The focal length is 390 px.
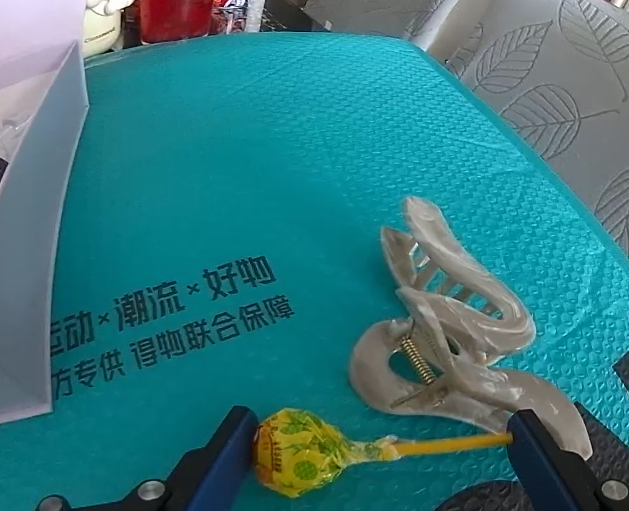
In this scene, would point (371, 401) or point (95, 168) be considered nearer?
point (371, 401)

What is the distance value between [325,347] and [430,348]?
0.136 feet

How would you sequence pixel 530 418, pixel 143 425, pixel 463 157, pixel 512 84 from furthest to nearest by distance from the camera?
pixel 512 84, pixel 463 157, pixel 143 425, pixel 530 418

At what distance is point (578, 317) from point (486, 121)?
0.179 meters

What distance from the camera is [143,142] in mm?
210

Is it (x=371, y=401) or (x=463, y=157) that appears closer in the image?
(x=371, y=401)

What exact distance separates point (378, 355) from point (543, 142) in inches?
14.71

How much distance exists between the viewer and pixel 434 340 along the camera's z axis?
0.374 ft

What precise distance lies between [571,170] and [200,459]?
1.416 feet

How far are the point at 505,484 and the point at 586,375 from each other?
0.254ft

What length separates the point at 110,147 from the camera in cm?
20.5

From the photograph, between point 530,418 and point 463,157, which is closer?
point 530,418

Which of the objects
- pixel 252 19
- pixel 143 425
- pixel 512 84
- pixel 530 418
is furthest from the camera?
pixel 252 19

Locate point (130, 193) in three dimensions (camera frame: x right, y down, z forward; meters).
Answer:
(-0.097, -0.034, 0.182)

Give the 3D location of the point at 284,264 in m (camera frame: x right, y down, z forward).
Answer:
(-0.013, 0.004, 0.166)

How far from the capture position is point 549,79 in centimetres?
35.6

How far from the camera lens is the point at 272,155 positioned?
0.214 metres

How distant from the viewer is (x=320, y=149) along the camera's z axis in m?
0.224

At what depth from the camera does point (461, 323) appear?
11.5 cm

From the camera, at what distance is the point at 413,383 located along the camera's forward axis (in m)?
0.123

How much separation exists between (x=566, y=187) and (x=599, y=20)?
30.2 cm

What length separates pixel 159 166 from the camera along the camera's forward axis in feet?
0.648

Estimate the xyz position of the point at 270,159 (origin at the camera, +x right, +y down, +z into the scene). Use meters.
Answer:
(-0.026, -0.054, 0.211)
